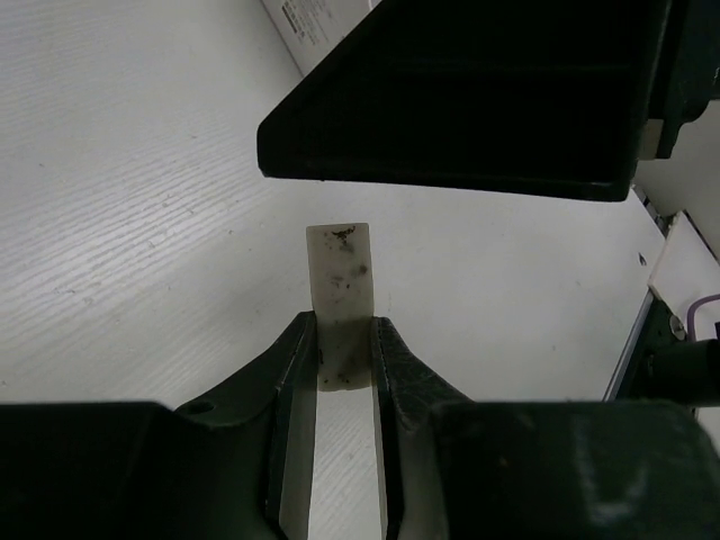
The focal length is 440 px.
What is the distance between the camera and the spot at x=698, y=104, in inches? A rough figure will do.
4
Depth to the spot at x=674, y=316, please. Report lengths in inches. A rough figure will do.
20
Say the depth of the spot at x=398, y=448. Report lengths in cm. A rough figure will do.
3
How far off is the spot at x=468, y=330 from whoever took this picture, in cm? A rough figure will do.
34
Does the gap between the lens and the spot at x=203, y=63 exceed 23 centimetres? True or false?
true
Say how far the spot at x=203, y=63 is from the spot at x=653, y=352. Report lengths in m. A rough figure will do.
0.50
